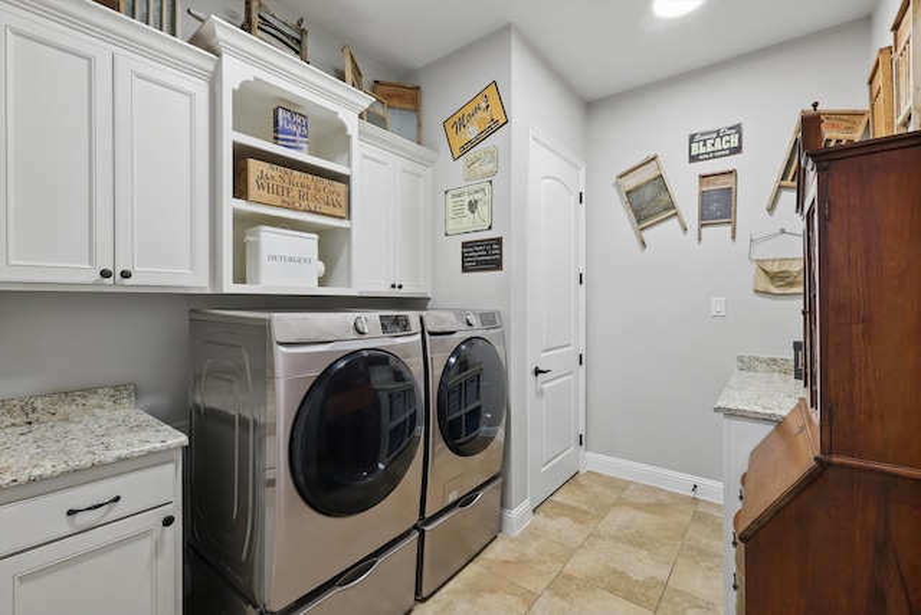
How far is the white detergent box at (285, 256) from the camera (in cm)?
179.5
